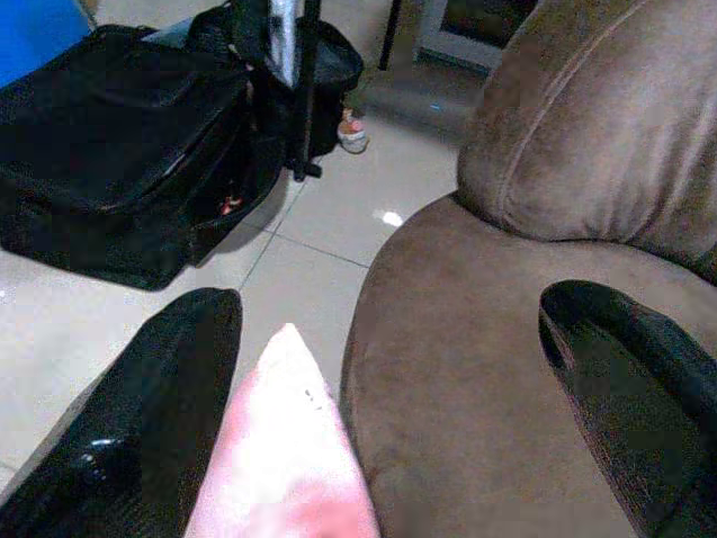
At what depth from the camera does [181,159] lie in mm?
774

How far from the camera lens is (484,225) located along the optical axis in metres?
0.558

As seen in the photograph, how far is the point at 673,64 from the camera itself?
0.424m

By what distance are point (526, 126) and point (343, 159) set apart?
28.96 inches

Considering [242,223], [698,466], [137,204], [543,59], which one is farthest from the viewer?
[242,223]

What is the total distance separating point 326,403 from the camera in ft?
1.454

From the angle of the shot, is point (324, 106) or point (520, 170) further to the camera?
point (324, 106)

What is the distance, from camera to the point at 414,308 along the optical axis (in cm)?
46.8

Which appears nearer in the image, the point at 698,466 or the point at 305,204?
the point at 698,466

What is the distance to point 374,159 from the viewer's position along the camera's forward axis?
116.5 cm

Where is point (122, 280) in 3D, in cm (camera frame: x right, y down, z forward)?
(-45.1, 2.3, 86.2)

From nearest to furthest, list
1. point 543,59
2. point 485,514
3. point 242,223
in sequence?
point 485,514 < point 543,59 < point 242,223

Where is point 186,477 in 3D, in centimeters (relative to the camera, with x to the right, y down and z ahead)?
(-2.8, 3.3, 7.3)

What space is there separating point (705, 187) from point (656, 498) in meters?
0.561

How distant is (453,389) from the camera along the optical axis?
40.8cm

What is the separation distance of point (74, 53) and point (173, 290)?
53.1 cm

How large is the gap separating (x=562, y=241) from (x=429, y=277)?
19.5 centimetres

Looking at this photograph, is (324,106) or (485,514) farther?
(324,106)

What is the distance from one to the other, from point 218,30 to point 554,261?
796 mm

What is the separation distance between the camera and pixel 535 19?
44.9 cm

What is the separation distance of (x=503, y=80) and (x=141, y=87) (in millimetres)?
726

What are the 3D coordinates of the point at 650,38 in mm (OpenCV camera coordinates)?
(267, -211, 412)

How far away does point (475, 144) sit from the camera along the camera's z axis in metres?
0.507
